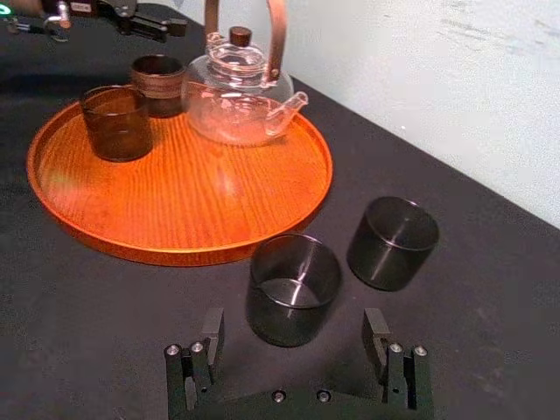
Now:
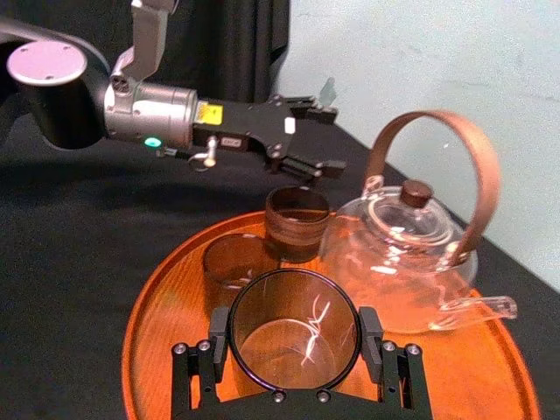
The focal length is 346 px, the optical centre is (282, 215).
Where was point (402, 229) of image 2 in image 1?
[237, 63]
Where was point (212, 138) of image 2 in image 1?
[61, 3]
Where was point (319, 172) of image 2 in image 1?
[165, 28]
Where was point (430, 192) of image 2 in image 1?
[250, 32]
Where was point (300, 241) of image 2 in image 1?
[164, 94]
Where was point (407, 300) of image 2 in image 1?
[247, 115]
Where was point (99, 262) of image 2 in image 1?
out of view
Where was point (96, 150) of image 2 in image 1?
out of view
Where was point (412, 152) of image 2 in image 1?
[258, 32]
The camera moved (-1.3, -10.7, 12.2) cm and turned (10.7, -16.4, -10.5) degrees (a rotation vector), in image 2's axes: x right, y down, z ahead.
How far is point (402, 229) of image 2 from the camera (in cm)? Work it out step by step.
Same point in image 1: (237, 63)
Lens distortion: small
With the camera's turn undone = (237, 63) rotated by (-10.7, 16.4, 10.5) degrees = (358, 137)
Disparity in y = 137 - 229 = -92 px
Pixels from centre = 137 - 215 = -78 px
Depth = (focal length * move down - pixels from centre * move ahead) / disparity = (346 * (-10.7) - (-78) * 12.2) / (-92) = (-3702.2 - (-951.6)) / (-92) = -2750.6 / (-92) = 29.9 cm
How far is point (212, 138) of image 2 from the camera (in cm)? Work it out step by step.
Same point in image 1: (61, 3)
Lens distortion: small
With the camera's turn undone = (61, 3) rotated by (-10.7, 16.4, 10.5) degrees = (222, 79)
Disparity in y = 79 - 138 = -59 px
Pixels from centre = 79 - 215 = -136 px
Depth = (focal length * move down - pixels from centre * move ahead) / disparity = (346 * (-10.7) - (-136) * 12.2) / (-59) = (-3702.2 - (-1659.2)) / (-59) = -2043 / (-59) = 34.6 cm
